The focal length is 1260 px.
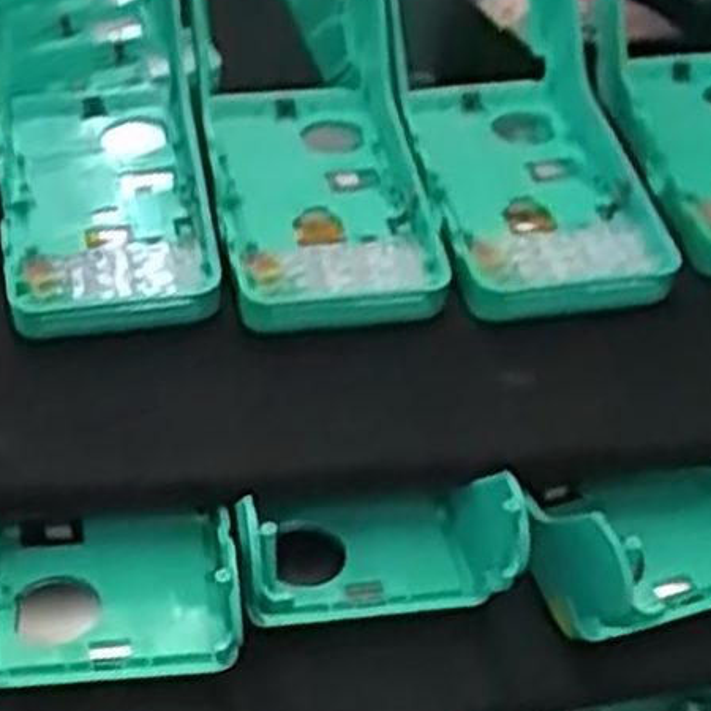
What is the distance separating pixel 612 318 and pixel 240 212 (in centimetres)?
14.6

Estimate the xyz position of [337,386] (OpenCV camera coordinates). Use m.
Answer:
(-0.006, 0.010, 0.415)

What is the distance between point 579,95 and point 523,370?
0.17 metres

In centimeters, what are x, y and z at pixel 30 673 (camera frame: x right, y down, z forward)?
(-9.5, 9.3, 35.5)

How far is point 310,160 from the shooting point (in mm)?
529

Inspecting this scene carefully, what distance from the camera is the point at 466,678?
1.239 ft

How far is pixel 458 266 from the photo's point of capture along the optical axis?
444mm

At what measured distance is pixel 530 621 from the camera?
0.39 meters

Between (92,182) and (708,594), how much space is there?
28.5cm

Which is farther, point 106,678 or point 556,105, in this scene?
point 556,105

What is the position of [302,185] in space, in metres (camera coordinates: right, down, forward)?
(-0.022, -0.067, 0.511)

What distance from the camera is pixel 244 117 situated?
1.779ft

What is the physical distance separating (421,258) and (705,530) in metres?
0.14

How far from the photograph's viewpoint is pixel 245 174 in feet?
1.69

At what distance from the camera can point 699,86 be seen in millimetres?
578

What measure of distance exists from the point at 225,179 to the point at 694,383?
0.643 feet

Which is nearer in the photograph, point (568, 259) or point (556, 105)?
point (568, 259)

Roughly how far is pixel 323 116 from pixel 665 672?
0.933 ft

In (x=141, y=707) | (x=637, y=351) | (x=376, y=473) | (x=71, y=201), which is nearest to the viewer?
(x=141, y=707)

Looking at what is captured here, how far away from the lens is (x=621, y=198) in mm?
487

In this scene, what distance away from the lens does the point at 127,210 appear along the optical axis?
1.628 ft

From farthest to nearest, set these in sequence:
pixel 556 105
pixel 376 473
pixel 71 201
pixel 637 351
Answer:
1. pixel 556 105
2. pixel 71 201
3. pixel 637 351
4. pixel 376 473

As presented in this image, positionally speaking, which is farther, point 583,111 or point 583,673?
point 583,111
